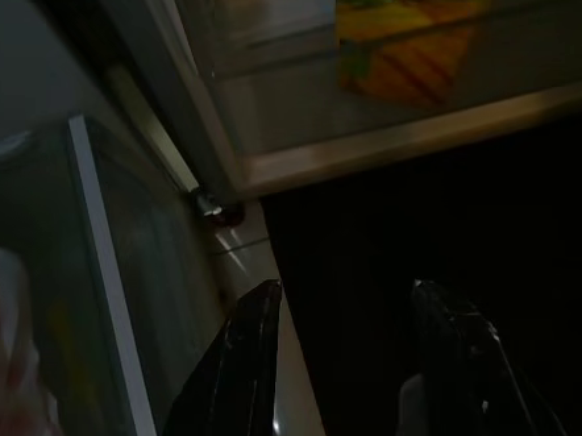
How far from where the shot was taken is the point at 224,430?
71 mm

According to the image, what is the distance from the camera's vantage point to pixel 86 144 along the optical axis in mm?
342

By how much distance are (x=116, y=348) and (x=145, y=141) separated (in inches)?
7.01

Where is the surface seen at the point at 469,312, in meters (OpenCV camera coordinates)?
(0.030, 0.016, 0.087)

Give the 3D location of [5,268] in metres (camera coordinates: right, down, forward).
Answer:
(-0.153, 0.027, 0.290)

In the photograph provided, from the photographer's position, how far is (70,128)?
34.4cm

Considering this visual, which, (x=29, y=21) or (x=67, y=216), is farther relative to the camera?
(x=67, y=216)

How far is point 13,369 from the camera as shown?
0.878 feet

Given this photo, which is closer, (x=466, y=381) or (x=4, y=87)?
(x=466, y=381)

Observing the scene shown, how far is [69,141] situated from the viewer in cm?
34.5

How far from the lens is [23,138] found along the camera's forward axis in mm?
345

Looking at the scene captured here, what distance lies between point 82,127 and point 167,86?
6.1 cm

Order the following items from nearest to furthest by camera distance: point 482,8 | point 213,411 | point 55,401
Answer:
point 213,411 < point 482,8 < point 55,401

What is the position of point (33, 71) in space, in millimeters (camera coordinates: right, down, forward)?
(-143, -81, 301)

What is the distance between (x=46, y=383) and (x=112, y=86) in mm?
186

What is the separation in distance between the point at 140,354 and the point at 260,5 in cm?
21.5

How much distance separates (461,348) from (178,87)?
0.298 m

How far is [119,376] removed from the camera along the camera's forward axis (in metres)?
0.307

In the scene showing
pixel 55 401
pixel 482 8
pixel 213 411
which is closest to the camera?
pixel 213 411

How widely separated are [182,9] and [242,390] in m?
0.240

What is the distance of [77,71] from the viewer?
12.36 inches

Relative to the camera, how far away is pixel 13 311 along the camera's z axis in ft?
0.925
